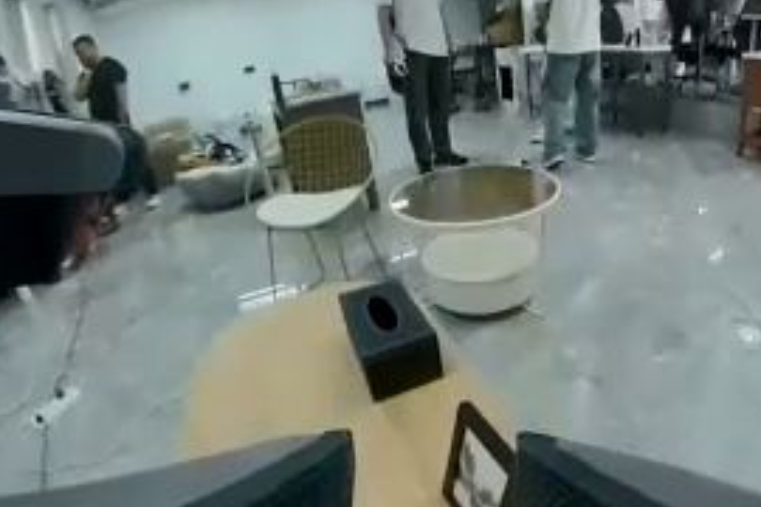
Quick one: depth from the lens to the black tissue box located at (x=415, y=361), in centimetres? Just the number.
64.2
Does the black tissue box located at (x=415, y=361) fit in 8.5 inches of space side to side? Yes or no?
yes
